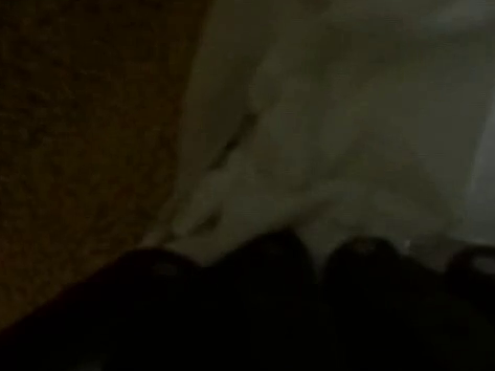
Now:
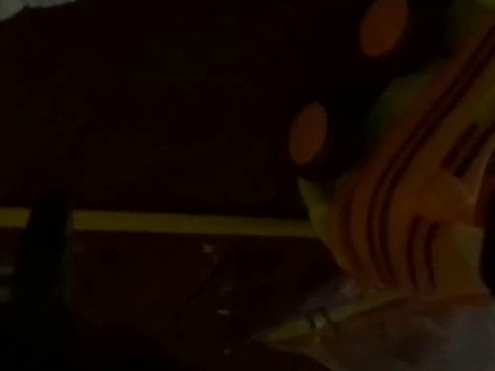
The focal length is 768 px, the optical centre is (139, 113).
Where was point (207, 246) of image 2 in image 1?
out of view
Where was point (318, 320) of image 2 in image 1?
out of view
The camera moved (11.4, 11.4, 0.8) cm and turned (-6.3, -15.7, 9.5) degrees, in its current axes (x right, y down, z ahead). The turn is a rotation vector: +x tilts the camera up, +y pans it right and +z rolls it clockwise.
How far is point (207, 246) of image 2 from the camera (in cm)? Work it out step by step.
Same point in image 1: out of view, so can't triangulate
Estimated depth: about 29.3 cm
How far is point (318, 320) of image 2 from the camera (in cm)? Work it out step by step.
Same point in image 1: out of view, so can't triangulate
Estimated depth: about 32.7 cm
